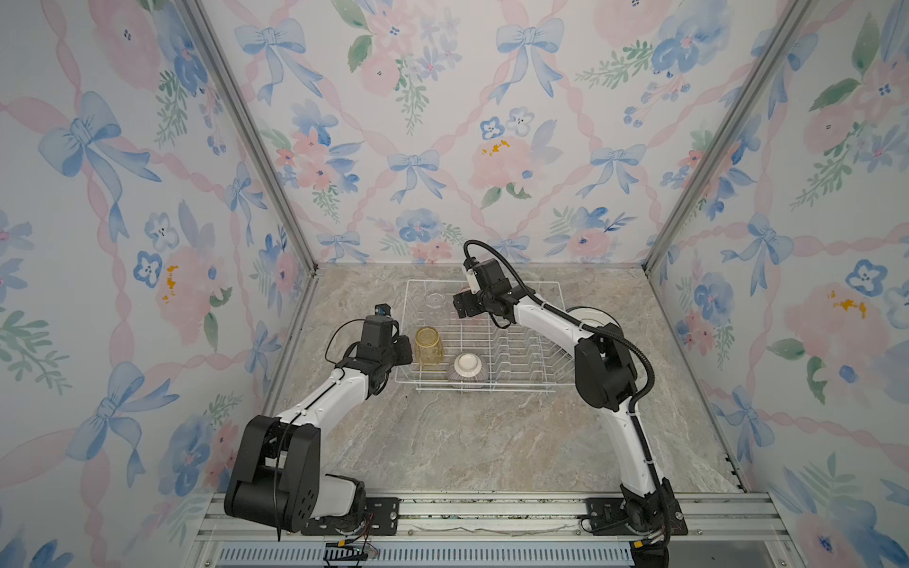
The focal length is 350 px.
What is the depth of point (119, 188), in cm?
54.6
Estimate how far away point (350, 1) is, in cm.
71.5
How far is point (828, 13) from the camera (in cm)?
66.3
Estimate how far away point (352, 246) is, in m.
1.20
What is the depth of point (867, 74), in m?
0.60
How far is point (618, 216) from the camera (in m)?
1.12
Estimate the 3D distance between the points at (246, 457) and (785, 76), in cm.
121.3
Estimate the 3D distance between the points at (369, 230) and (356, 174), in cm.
19.4
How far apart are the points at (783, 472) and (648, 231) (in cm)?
72.3
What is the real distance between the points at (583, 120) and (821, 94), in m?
0.44
